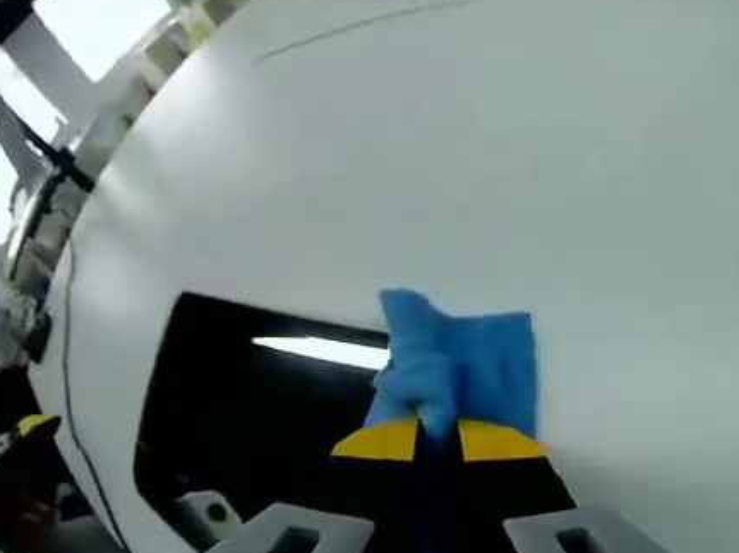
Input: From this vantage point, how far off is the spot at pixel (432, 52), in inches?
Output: Roughly 10.2 inches from the viewpoint.
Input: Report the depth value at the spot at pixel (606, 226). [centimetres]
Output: Close to 14.0 centimetres.
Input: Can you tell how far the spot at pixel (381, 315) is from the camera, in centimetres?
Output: Around 17.1 centimetres.
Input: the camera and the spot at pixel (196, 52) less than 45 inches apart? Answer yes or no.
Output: yes
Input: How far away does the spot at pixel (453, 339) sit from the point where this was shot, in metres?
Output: The camera is 0.119 metres from the spot at pixel (453, 339).
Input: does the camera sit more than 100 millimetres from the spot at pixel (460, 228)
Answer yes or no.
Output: yes
